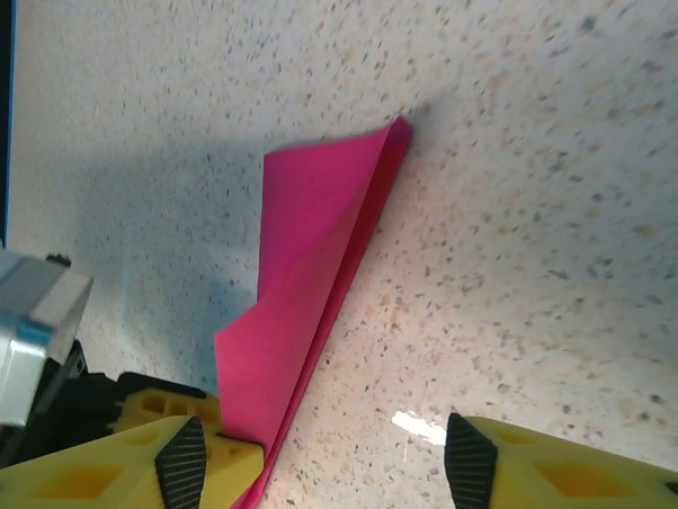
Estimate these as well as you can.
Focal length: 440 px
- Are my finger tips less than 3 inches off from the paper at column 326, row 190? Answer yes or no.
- no
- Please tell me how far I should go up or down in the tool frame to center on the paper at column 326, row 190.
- up by 0.9 inches
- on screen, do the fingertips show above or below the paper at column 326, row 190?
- below
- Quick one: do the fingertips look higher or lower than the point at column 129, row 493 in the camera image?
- higher
